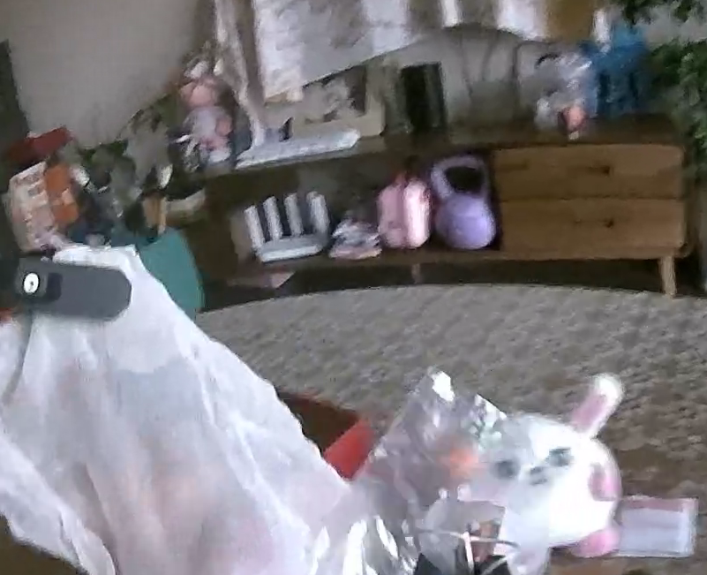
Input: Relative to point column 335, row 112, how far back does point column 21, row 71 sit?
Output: Around 0.41m.
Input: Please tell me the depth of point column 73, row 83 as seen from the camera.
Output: Around 2.47m.
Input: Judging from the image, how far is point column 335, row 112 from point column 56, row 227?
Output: Around 1.25m.
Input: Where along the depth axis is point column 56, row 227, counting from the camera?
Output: Around 2.52m.
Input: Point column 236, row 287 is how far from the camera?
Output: Around 2.24m.
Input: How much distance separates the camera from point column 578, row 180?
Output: Around 1.65m.
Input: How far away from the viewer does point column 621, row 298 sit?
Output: Around 0.70m.
